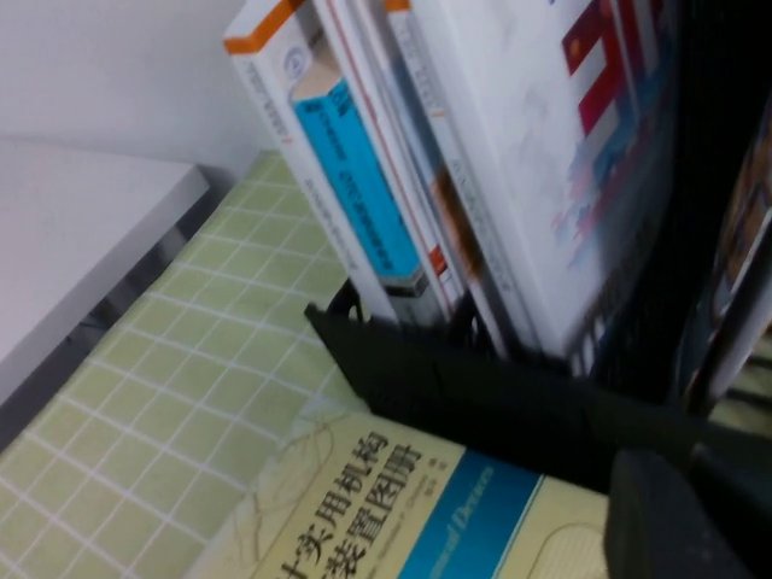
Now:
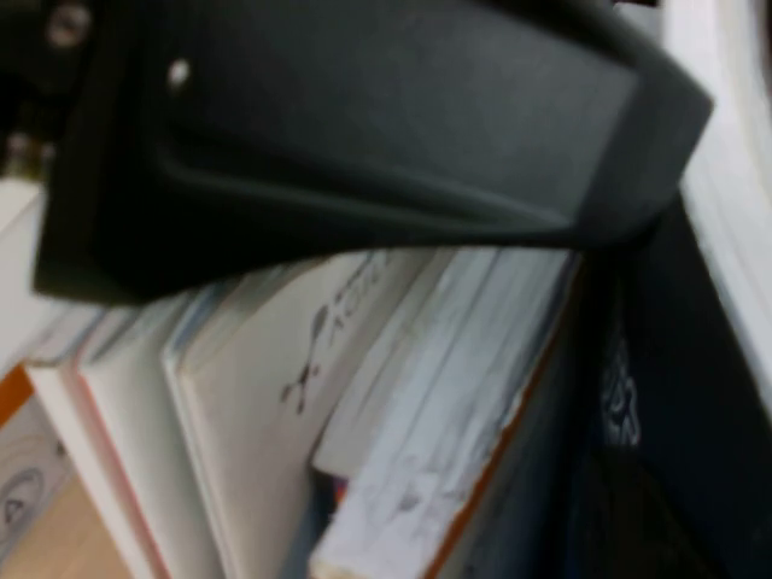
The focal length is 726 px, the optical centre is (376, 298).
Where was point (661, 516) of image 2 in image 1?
on the gripper
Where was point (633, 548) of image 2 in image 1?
on the gripper
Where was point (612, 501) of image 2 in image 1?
on the gripper
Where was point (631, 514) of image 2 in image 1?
on the gripper
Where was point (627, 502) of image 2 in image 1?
on the gripper
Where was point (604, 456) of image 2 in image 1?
on the gripper
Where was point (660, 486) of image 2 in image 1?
on the gripper
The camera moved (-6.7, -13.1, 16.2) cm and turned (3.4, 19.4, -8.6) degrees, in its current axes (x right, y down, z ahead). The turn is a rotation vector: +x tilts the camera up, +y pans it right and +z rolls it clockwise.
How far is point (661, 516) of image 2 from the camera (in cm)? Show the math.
Same point in image 1: it moves with the camera, so can't triangulate
Depth ≈ 8.9 cm
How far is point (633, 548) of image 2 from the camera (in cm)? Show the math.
Same point in image 1: it moves with the camera, so can't triangulate
Depth ≈ 8.3 cm
